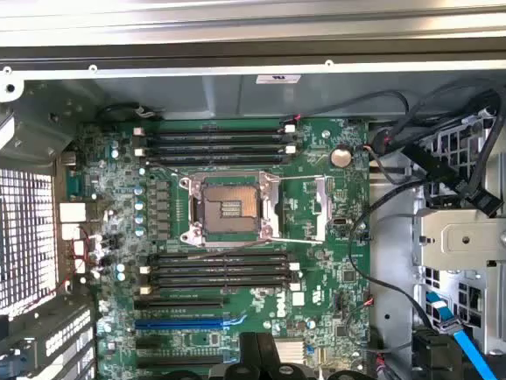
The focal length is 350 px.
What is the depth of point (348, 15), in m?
0.214
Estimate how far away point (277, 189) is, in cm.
34.2
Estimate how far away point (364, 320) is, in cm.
35.7
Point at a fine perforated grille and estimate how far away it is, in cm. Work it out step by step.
Position in the image: (25, 235)
Edge pixels: (24, 171), (24, 302)
Apparent span = 302 - 171 = 131 px
Physical span ~ 10.3 cm
Distance = focal length * physical span / apparent span = 350 * 10.3 / 131 = 27.5 cm
